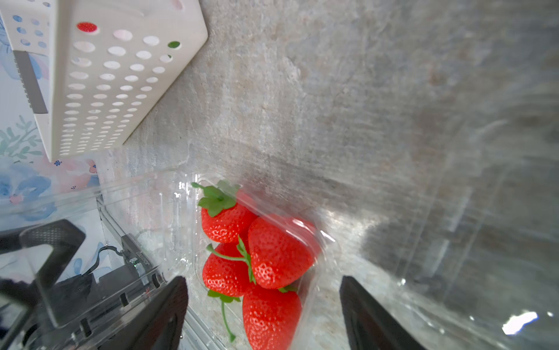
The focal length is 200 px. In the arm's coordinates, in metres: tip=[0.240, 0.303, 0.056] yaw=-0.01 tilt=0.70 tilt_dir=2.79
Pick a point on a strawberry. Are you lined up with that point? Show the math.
Strawberry: at (272, 309)
Spot straight below the gripper: (293, 261)
Error right in the image ≈ -0.010 m
Error up in the image ≈ -0.032 m
Image right, in the arm's axes = (cos(yaw), sin(yaw)) = (cos(-0.01), sin(-0.01)) = (1.000, -0.010)
Image up, in the arm's axes = (-sin(yaw), cos(yaw)) = (0.010, 1.000)
Move = error right · image right + error up · image up = -0.010 · (1.000, -0.010) + (-0.032) · (0.010, 1.000) = (-0.010, -0.032) m
Target = tip + move = (0.240, 0.303) + (-0.010, -0.032) = (0.230, 0.271) m
Distance to move = √((-0.010)² + (-0.032)²) = 0.034 m
Lined up (within 0.02 m)? 0.034 ≥ 0.02, so no
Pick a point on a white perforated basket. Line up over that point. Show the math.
White perforated basket: at (123, 45)
Spot straight below the gripper: (293, 261)
Error right in the image ≈ -0.104 m
Error up in the image ≈ 0.114 m
Image right, in the arm's axes = (cos(yaw), sin(yaw)) = (cos(-0.01), sin(-0.01)) = (1.000, -0.010)
Image up, in the arm's axes = (-sin(yaw), cos(yaw)) = (0.010, 1.000)
Move = error right · image right + error up · image up = -0.104 · (1.000, -0.010) + 0.114 · (0.010, 1.000) = (-0.103, 0.115) m
Target = tip + move = (0.240, 0.303) + (-0.103, 0.115) = (0.137, 0.418) m
Distance to move = √((-0.103)² + 0.115²) = 0.154 m
Lined up before moving (within 0.02 m)? 0.154 ≥ 0.02, so no
